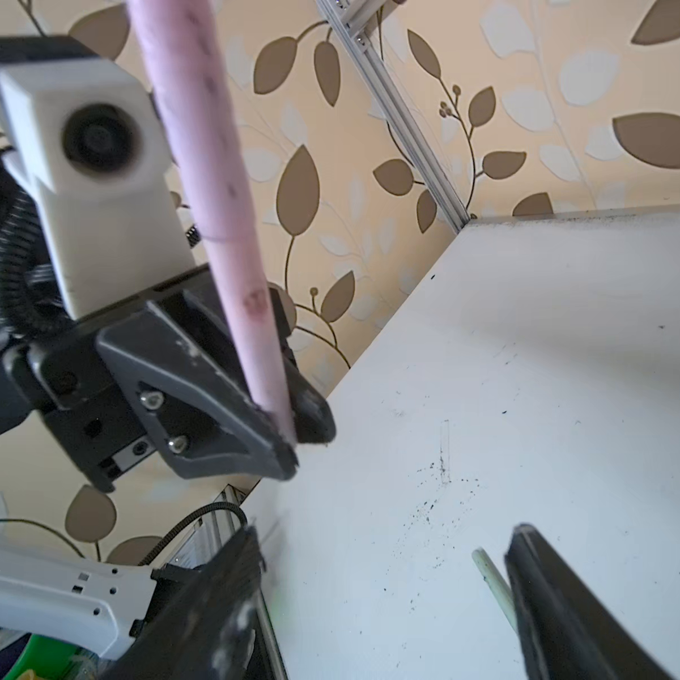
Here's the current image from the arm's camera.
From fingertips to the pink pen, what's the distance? approx. 10.8 cm
